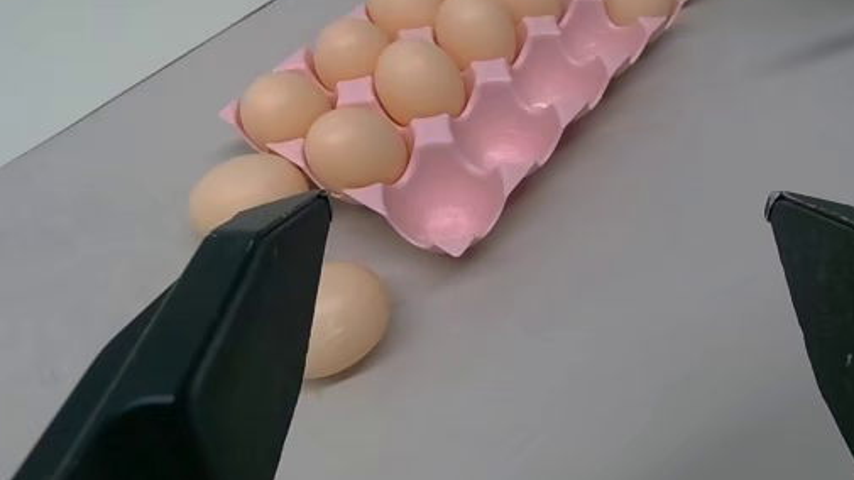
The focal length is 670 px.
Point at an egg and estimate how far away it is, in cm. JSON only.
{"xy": [247, 181], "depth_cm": 26.6}
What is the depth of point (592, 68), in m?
0.33
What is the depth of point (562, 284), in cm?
27.2
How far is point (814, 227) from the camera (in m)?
0.09
